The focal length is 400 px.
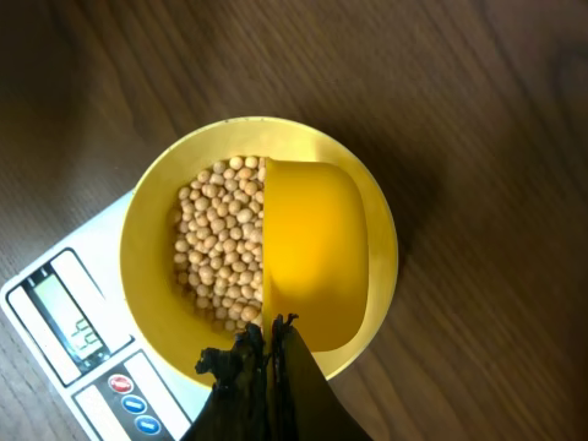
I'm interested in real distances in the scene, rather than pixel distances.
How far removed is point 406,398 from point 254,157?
179 millimetres

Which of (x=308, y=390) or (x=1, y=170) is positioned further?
(x=1, y=170)

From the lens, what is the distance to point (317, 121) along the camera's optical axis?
25.4 cm

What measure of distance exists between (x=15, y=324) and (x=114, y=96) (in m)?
0.153

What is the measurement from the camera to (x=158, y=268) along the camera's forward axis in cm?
18.4

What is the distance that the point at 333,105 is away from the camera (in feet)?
0.836

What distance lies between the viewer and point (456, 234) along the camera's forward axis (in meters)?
0.260

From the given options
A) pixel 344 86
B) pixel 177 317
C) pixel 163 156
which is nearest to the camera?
pixel 163 156

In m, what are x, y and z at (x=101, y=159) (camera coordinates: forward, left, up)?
(0.242, 0.123, 0.039)

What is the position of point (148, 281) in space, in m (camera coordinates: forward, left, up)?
(0.177, 0.067, -0.028)

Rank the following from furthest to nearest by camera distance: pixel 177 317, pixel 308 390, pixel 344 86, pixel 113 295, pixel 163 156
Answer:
pixel 344 86 → pixel 113 295 → pixel 177 317 → pixel 163 156 → pixel 308 390

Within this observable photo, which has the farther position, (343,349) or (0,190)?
(0,190)

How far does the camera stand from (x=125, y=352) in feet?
0.731

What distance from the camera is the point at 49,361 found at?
0.224 m

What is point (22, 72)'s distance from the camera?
23.9 centimetres

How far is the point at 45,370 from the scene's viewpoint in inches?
8.84

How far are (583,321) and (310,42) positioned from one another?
0.246m

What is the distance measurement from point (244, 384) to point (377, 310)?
0.115 m

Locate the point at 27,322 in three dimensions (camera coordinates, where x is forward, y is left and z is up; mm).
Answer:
(223, 160, -61)

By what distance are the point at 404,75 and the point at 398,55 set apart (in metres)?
0.013

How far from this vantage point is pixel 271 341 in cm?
8.4

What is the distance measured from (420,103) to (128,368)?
0.790ft

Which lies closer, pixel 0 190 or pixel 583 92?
pixel 0 190
